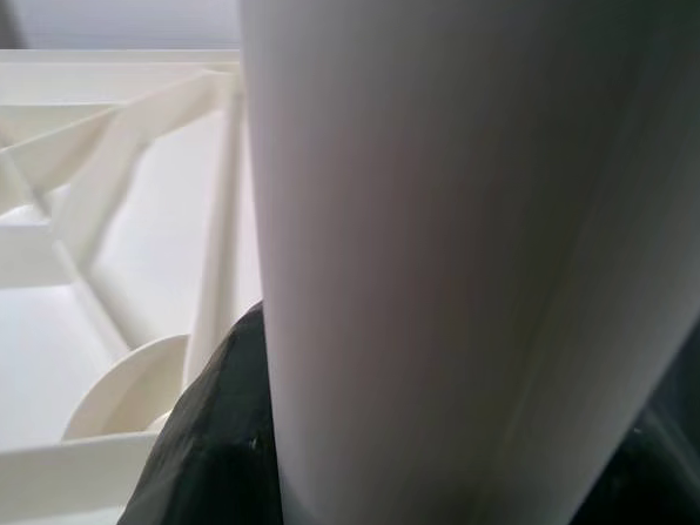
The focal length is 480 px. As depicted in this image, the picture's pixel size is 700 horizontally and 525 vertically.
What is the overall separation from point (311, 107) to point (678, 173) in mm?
41

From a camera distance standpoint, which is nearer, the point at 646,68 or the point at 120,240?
the point at 646,68

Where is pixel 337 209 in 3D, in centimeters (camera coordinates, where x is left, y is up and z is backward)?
(0.1, 0.6, -5.5)

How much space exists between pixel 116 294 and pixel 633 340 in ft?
0.62

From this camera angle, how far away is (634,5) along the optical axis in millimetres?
41

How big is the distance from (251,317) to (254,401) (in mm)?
20

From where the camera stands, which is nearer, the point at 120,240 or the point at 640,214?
the point at 640,214

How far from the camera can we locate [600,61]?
4.3cm

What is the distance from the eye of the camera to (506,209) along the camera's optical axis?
49 millimetres

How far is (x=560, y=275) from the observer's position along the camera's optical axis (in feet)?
0.17

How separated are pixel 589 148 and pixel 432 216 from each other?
0.054 ft

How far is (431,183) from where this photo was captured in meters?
0.05

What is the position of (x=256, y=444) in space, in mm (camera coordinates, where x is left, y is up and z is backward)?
(11, -22, -58)

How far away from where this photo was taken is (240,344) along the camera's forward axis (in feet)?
0.23

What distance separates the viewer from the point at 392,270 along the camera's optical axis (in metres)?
0.05

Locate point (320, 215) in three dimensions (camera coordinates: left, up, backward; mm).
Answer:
(4, 6, -57)

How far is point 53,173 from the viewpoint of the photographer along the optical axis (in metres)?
0.26

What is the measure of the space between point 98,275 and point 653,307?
0.21m

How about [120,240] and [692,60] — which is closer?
[692,60]

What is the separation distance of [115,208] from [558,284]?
249 mm

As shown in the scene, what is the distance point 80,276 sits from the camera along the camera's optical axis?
20.8 cm
